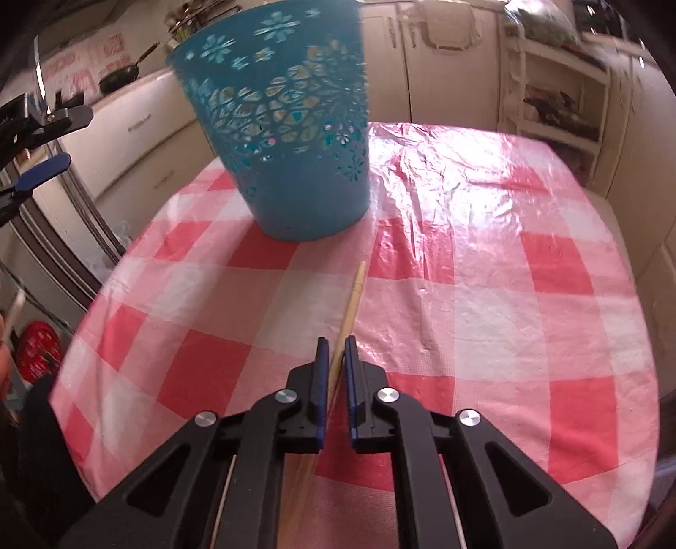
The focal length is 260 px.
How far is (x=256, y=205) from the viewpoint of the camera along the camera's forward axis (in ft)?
0.567

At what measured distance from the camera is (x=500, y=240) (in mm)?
156

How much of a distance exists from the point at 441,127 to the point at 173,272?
14.39 inches

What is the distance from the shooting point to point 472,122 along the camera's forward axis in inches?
31.54

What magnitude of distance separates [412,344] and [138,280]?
0.249m

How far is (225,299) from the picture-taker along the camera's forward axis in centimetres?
16.8

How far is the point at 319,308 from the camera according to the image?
15.0 centimetres

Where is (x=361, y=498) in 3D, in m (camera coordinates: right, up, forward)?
(0.010, -0.091, 0.081)

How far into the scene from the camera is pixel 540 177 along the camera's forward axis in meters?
0.196

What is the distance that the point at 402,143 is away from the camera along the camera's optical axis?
10.59 inches

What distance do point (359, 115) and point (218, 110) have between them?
83 mm

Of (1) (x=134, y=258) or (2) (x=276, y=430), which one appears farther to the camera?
(1) (x=134, y=258)

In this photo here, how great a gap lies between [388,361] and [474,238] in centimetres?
10.7

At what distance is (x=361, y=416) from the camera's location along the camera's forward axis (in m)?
0.073

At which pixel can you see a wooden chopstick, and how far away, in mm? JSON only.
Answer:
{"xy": [352, 296], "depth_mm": 151}

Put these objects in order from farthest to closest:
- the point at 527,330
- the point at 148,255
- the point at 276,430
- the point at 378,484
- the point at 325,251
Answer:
the point at 148,255 → the point at 325,251 → the point at 527,330 → the point at 378,484 → the point at 276,430

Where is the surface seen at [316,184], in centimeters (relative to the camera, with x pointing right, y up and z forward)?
(-1.3, 6.1, 15.3)

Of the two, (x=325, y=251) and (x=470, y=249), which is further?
(x=325, y=251)

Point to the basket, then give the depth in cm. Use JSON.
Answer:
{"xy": [291, 138], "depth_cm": 12.3}
